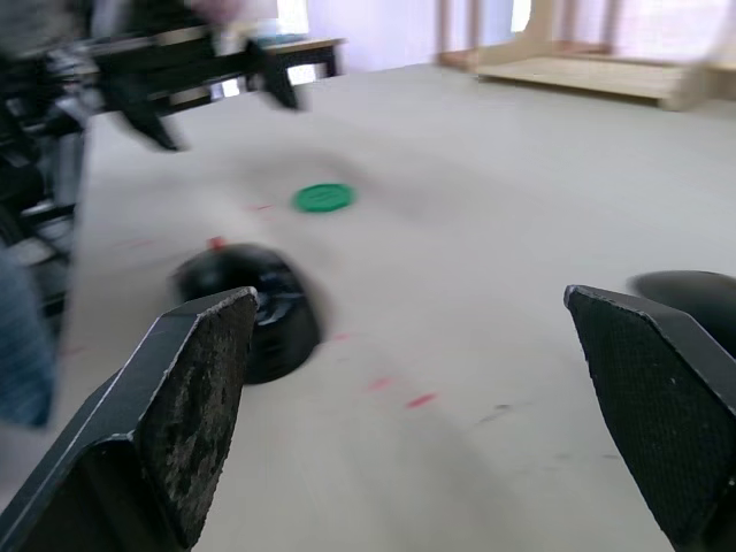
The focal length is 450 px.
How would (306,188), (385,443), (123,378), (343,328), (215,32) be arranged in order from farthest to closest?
1. (306,188)
2. (215,32)
3. (343,328)
4. (385,443)
5. (123,378)

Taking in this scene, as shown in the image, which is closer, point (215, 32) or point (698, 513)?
point (698, 513)

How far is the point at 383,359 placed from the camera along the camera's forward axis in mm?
195

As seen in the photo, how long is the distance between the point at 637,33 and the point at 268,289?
34.28 inches

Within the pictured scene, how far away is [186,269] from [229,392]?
162 mm

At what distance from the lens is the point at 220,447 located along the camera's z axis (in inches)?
2.95

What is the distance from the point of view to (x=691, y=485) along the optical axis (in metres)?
0.063

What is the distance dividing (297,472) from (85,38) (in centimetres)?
25.3

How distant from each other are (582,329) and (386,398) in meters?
0.097

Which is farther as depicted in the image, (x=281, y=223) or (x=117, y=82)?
(x=281, y=223)

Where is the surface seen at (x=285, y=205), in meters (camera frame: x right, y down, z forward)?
(-0.065, -0.052, 0.347)

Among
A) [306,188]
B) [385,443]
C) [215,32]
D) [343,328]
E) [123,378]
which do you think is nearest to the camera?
[123,378]

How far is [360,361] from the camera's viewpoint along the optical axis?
0.195 m

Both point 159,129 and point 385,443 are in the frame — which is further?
point 159,129

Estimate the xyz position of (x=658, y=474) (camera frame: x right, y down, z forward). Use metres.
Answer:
(0.045, 0.032, 0.070)

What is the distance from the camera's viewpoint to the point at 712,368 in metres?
0.063

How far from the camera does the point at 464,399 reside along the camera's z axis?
172 mm

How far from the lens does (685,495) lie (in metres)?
0.064

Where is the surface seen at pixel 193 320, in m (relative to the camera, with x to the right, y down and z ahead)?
(-0.028, 0.008, 0.072)

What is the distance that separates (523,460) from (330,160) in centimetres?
34.1

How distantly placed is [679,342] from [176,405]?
7.5 cm

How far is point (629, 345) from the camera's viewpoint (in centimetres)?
7.8

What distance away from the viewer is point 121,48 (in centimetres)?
24.4
